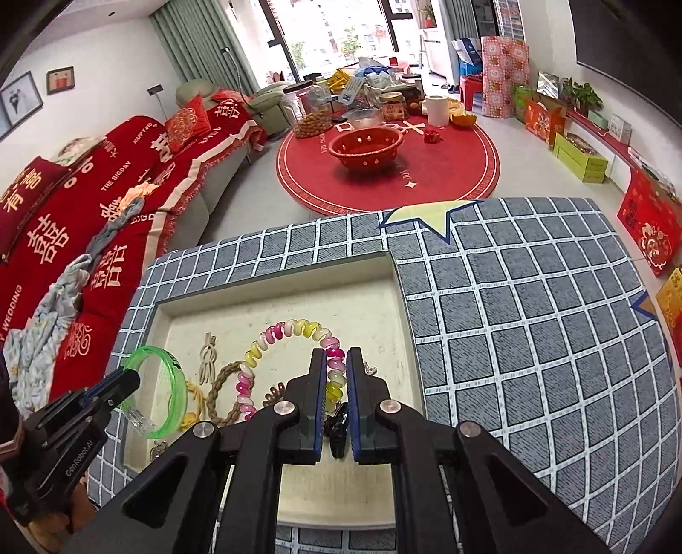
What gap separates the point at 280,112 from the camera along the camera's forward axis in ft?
6.074

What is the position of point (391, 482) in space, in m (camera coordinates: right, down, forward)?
(0.041, 0.136, 0.147)

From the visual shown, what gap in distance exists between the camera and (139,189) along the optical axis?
102.7cm

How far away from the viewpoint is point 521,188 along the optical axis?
102.1 centimetres

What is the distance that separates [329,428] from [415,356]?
0.263 feet

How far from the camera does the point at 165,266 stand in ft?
1.266

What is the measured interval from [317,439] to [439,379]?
146 millimetres

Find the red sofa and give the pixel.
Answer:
(85, 205)

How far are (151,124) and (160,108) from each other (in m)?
0.625

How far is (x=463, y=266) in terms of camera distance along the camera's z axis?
23.5cm

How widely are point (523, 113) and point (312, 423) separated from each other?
250.2cm

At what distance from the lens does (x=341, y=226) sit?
0.315 m

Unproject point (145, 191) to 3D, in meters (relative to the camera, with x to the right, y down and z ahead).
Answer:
(-0.972, -0.512, 1.026)

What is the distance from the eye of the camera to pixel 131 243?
80.3cm

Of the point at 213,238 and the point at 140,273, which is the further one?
the point at 213,238

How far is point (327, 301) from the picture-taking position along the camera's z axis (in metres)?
0.252

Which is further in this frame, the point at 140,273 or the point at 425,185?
the point at 140,273

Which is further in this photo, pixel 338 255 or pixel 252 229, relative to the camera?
pixel 252 229
